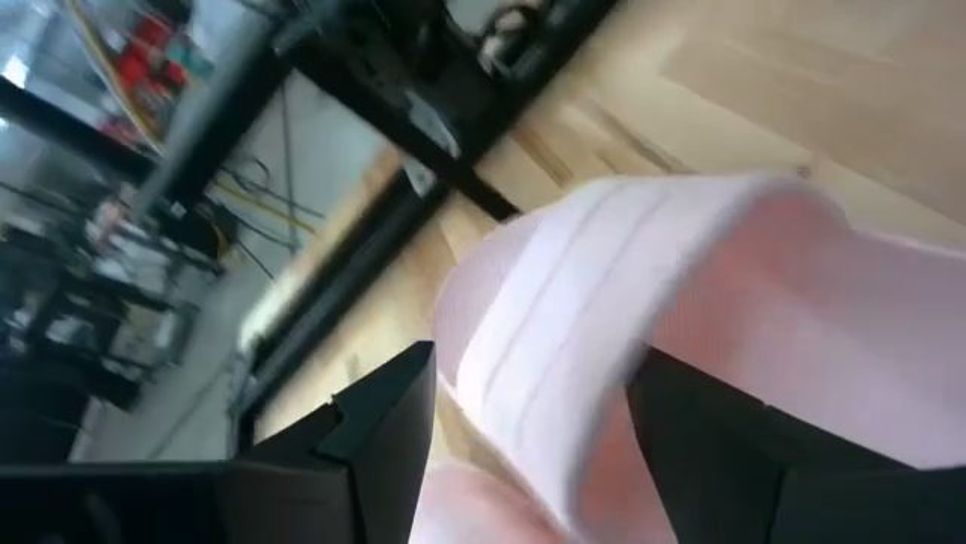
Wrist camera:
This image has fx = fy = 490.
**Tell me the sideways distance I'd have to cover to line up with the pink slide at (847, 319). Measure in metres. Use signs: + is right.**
0.105

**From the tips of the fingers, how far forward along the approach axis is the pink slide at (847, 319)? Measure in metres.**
0.045

